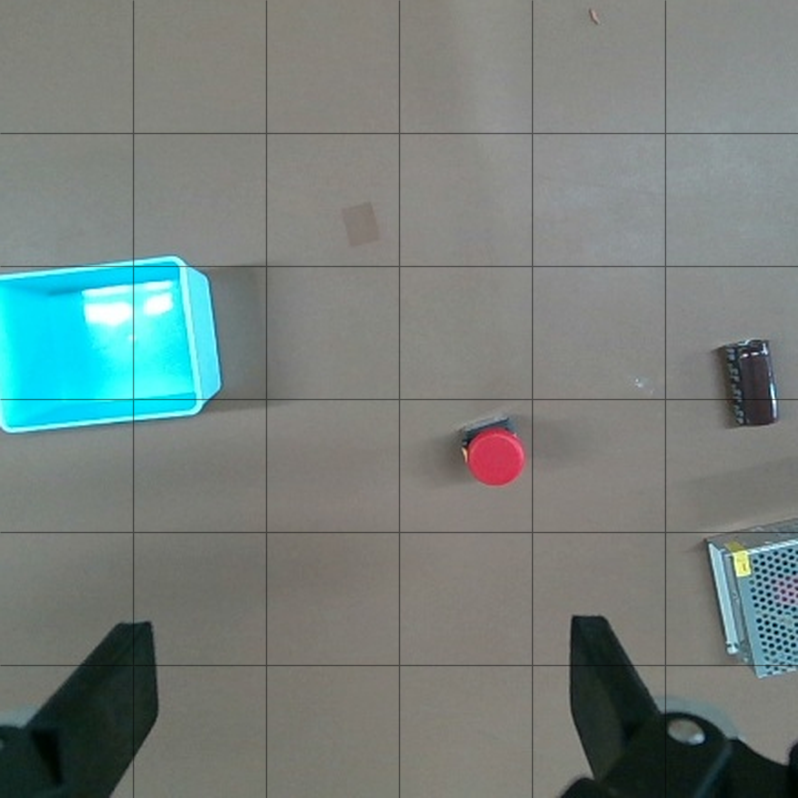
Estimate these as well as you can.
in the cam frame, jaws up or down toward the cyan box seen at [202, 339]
up

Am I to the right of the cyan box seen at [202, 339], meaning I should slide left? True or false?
True

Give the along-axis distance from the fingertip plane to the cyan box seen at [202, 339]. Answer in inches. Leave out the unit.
13.8

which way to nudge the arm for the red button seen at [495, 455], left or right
right

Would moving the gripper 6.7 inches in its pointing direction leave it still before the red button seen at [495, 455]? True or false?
True

